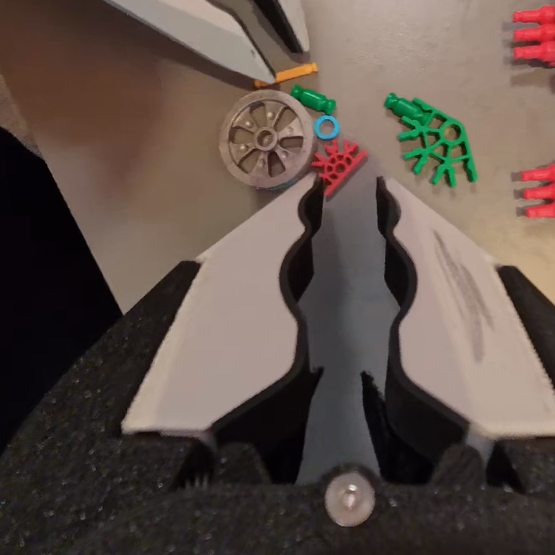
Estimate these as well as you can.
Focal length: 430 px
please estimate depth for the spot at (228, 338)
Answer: 3.2 inches.
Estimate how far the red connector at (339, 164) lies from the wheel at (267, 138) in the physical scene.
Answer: 1.3 inches.
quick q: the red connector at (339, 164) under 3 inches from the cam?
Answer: No.
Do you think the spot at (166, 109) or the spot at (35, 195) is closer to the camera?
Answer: The spot at (166, 109).
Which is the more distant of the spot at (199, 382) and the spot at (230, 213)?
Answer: The spot at (230, 213).
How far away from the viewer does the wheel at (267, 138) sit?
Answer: 6.7 inches.
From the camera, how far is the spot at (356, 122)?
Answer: 6.2 inches.
